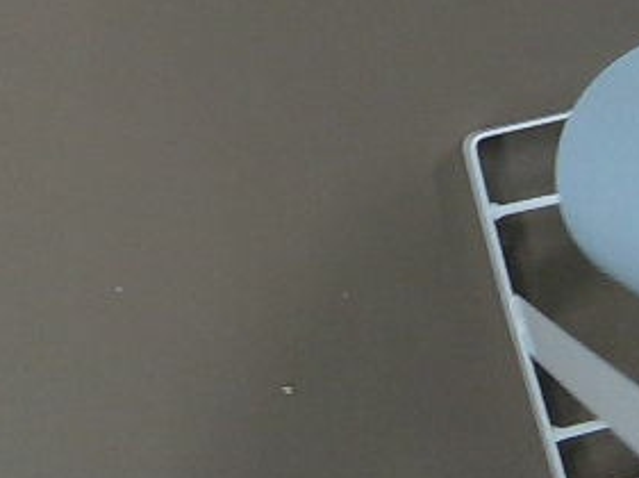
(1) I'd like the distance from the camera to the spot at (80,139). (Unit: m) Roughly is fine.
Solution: 0.36 m
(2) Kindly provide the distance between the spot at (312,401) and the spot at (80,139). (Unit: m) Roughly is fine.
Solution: 0.12 m
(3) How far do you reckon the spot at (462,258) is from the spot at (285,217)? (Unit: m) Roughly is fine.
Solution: 0.06 m
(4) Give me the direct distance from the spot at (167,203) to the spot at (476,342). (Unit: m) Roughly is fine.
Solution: 0.12 m
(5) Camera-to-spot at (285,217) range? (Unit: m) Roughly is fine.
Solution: 0.37 m
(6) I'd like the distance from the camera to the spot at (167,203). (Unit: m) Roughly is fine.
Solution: 0.37 m
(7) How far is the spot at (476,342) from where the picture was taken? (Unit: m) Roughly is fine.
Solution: 0.38 m
